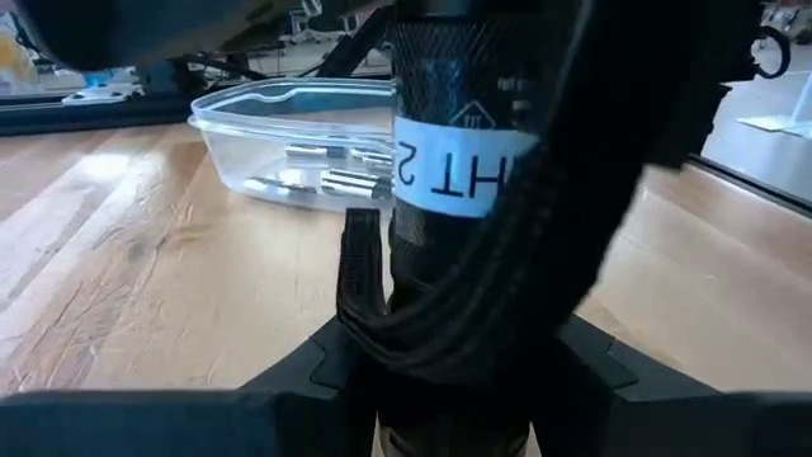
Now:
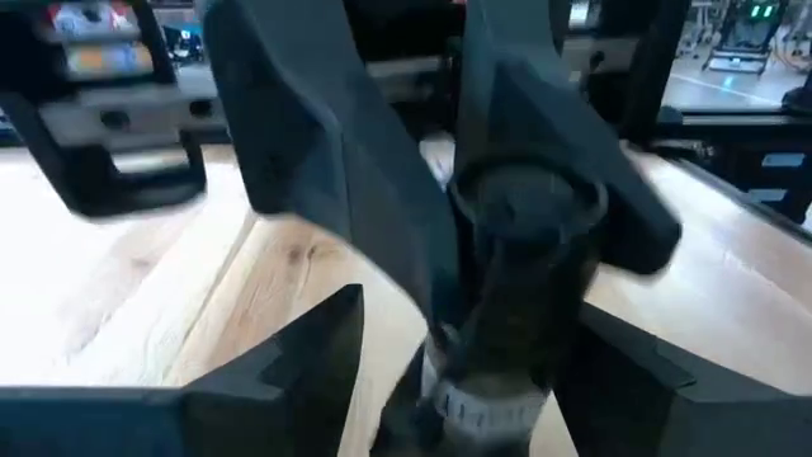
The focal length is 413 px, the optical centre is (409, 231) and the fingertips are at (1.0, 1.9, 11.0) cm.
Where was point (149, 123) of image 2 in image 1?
out of view
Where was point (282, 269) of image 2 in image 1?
[117, 266]
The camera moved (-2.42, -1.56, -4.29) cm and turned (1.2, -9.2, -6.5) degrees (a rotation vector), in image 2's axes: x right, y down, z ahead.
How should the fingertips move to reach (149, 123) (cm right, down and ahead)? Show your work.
Same point in image 1: out of view, so can't triangulate
Depth by eye ≈ 11.6 cm
Right of the camera = (x − centre x) × depth / focal length = (149 − 409) × 11.6 / 413 = -7.3 cm
Down from the camera = (y − centre y) × depth / focal length = (123 − 231) × 11.6 / 413 = -3.0 cm
From the fingertips = (right, down, depth) − fingertips = (-7.3, -3.0, 11.6) − (1.0, 1.9, 11.0) = (-8.3, -4.9, 0.6) cm
Between the fingers? no
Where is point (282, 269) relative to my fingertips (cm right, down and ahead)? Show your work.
Same point in image 1: (117, 266)
Lens distortion: small
With the camera's turn undone = (117, 266) rotated by (-1.2, 9.2, 6.5) degrees = (204, 244)
Disparity in x = 204 − 282 = -78 px
Pixels from centre = 204 − 409 = -205 px
Depth = (focal length × move right − pixels from centre × move ahead) / disparity = (413 × (-2.42) − (-205) × (-4.29)) / (-78) = (-999.46 − 879.45) / (-78) = -1878.91 / (-78) = 24.1 cm
Right of the camera = (x − centre x) × depth / focal length = (282 − 409) × 24.1 / 413 = -7.4 cm
Down from the camera = (y − centre y) × depth / focal length = (269 − 231) × 24.1 / 413 = 2.2 cm
From the fingertips = (right, down, depth) − fingertips = (-7.4, 2.2, 24.1) − (1.0, 1.9, 11.0) = (-8.4, 0.3, 13.1) cm
Between the fingers? no
